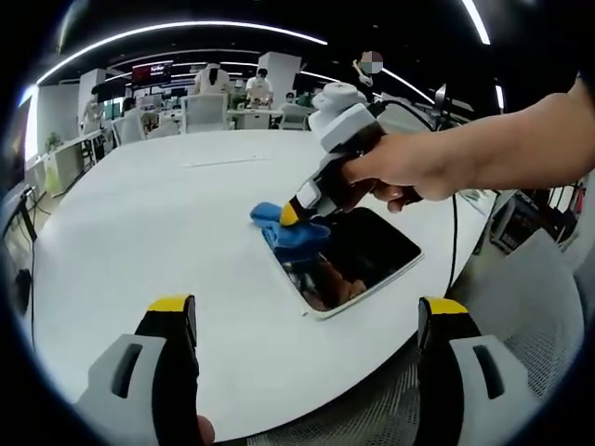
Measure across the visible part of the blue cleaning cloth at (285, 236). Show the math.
Real size ≈ 10.7 cm
Endpoints: (255, 224), (319, 251)
Size in pixels = √((319 - 255)² + (251 - 224)²) = 69 px
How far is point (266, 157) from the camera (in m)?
0.623
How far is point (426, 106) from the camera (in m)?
4.233
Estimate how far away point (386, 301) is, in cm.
22.2
